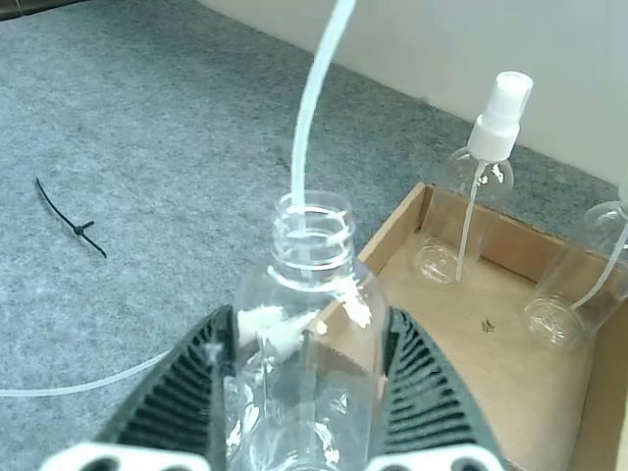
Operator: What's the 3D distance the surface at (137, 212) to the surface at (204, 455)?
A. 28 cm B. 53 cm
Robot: A
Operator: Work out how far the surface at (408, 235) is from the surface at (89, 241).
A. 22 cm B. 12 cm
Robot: A
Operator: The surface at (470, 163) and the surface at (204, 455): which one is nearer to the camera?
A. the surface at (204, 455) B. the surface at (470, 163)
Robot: A
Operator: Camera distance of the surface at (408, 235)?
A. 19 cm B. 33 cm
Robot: B
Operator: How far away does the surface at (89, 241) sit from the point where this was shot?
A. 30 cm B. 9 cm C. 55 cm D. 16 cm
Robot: A
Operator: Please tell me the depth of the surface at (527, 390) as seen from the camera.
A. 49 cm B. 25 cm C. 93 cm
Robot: B
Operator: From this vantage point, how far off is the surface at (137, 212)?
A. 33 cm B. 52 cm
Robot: A
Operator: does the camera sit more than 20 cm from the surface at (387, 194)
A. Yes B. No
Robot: A
